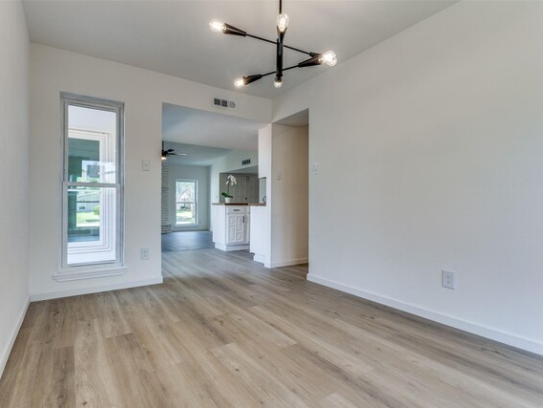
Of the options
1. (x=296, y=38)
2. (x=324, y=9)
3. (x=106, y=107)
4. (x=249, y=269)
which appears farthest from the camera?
(x=249, y=269)

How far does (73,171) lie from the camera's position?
3.02m

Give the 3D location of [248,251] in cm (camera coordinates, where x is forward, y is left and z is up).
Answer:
(582, 47, -97)

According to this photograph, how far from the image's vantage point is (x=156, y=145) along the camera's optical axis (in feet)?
11.2

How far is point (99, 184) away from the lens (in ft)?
10.3

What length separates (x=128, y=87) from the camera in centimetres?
322

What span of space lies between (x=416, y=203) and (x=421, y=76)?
1084 mm

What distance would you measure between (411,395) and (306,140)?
3779 mm

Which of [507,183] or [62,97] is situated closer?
[507,183]

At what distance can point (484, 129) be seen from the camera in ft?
7.07

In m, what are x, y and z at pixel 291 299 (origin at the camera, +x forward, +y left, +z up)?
(2.89, -0.20, -0.96)

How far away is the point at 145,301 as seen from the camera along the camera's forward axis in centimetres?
278

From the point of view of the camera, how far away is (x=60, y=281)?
9.40ft

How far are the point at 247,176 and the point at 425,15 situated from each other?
841cm

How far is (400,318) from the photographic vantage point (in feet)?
8.02

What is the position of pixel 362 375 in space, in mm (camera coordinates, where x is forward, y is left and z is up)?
(1617, -499, -953)

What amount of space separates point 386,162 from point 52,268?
3472 mm

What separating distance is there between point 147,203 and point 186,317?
1539 mm

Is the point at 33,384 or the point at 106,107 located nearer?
the point at 33,384

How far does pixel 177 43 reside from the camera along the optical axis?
278 centimetres

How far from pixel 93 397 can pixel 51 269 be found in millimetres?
2001

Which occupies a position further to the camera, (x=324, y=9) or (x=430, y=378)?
(x=324, y=9)

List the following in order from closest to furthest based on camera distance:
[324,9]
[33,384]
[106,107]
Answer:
1. [33,384]
2. [324,9]
3. [106,107]
